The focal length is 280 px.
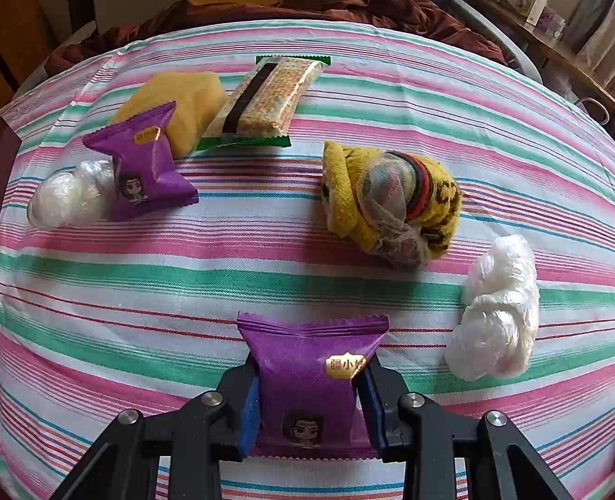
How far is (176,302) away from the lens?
4.94 inches

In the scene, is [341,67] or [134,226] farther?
[341,67]

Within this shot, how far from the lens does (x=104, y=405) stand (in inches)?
3.91

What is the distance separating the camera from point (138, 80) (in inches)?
8.32

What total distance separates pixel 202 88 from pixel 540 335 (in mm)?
260

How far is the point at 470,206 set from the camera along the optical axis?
0.523ft

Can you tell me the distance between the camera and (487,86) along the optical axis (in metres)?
0.233

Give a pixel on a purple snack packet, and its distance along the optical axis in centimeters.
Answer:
[312,386], 8.5 centimeters

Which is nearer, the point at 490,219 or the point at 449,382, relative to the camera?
the point at 449,382

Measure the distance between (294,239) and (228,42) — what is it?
0.252 metres

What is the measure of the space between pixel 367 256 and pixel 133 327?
4.90 inches

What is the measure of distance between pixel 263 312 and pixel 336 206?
57 mm

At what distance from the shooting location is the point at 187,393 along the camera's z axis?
0.107 metres

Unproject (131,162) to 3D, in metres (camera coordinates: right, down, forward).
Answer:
(-0.087, -0.045, 0.116)

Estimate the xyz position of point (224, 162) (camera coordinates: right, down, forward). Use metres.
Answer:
(-0.051, -0.055, 0.164)

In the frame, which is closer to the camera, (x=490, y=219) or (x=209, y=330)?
(x=209, y=330)

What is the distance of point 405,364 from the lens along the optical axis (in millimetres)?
118

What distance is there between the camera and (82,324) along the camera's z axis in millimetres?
116
